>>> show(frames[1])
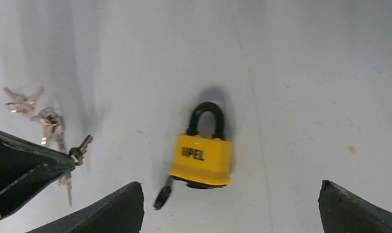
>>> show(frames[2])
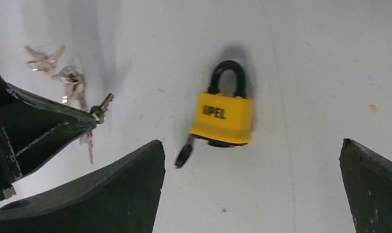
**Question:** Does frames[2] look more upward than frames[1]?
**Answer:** no

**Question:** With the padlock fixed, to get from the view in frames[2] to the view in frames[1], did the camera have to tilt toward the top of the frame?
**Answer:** yes

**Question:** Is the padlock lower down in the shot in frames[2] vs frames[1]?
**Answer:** no

